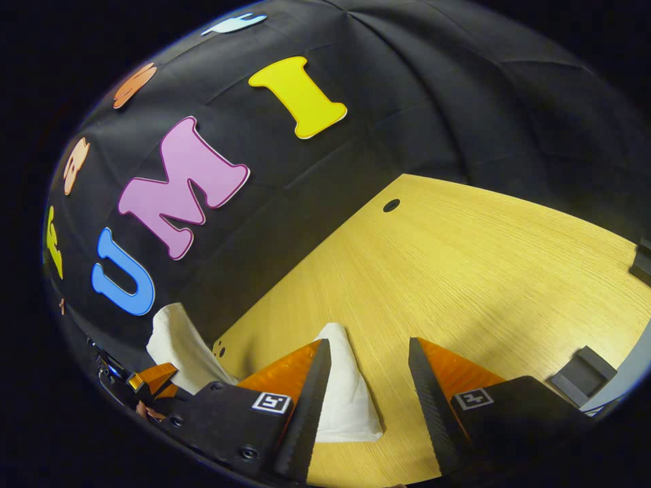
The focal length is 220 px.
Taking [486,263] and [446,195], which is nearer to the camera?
[486,263]

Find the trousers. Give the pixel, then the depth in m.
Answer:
(344, 393), 0.215 m

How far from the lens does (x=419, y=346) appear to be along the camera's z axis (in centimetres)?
11.4

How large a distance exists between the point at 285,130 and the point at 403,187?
385 mm

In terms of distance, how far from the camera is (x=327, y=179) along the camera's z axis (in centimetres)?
60.6

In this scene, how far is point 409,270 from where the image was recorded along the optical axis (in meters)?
0.339

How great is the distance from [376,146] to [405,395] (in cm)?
67.9

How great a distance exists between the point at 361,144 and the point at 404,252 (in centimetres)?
40.5

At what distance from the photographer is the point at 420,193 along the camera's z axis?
49.2 cm

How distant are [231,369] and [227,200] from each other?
1.926 feet

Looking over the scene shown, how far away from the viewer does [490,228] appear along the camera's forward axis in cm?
26.0

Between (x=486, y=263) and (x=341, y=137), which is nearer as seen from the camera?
(x=486, y=263)

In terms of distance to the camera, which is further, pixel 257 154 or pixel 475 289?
pixel 257 154

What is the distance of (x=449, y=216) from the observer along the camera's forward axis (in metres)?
0.356

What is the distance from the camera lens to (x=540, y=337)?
11.4cm

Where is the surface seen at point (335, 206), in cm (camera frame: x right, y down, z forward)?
(2.8, -12.9, 65.0)

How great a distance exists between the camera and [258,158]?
0.539 m

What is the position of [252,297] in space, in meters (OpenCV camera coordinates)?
(-0.262, 0.209, 0.715)

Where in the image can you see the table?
(486, 271)
